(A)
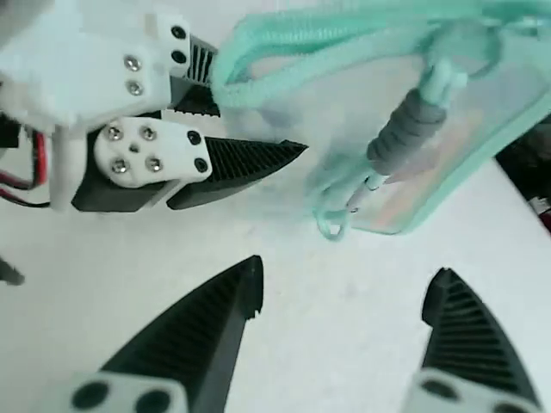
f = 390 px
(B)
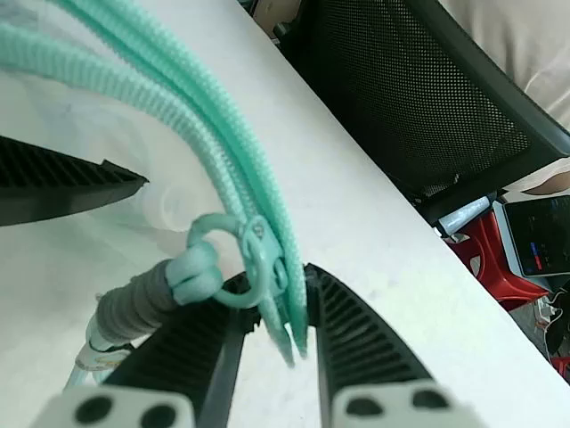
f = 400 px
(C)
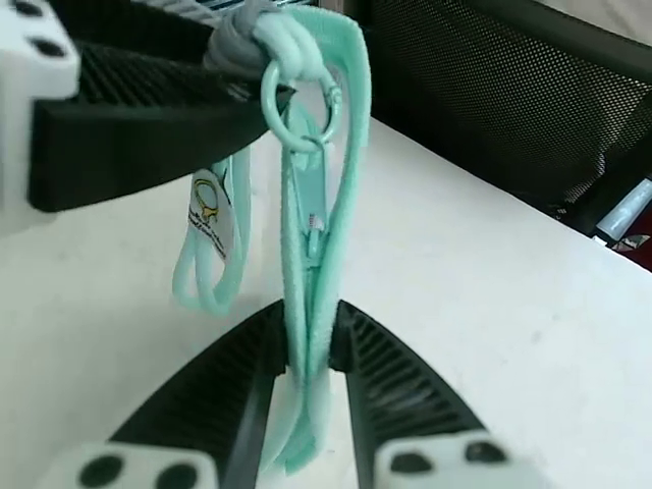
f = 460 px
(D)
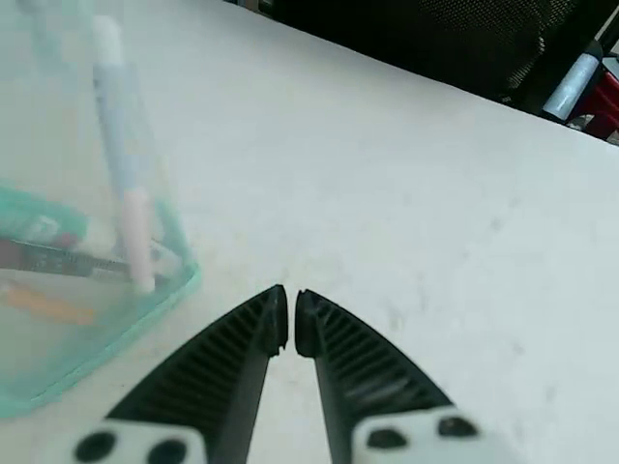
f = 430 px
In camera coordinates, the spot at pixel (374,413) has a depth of 0.084m.
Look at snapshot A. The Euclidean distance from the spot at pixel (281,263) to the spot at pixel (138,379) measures 0.260m.
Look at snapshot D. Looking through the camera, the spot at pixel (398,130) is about 0.404m away.
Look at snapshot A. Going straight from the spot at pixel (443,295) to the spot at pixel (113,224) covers 0.257m.
